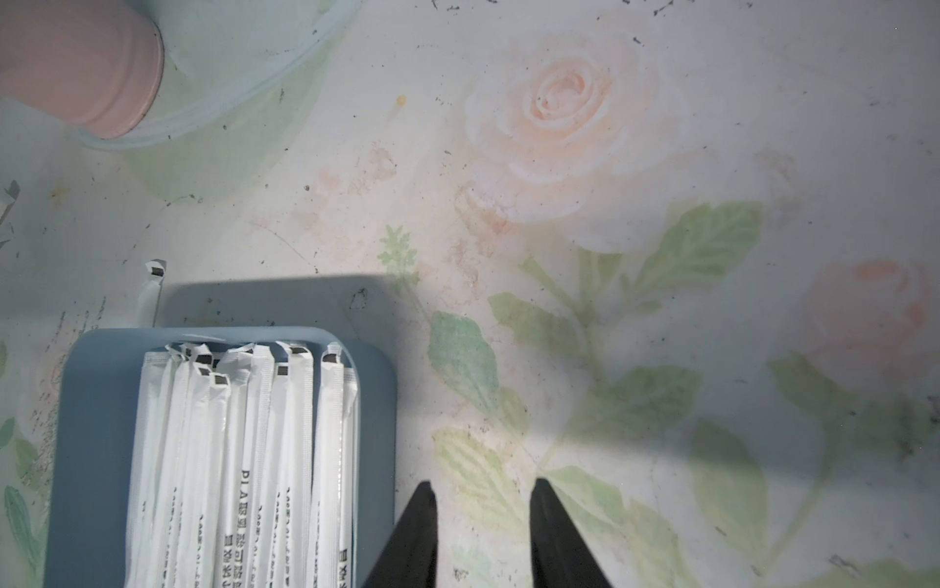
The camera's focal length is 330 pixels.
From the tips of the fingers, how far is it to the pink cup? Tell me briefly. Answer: That's about 335 millimetres.
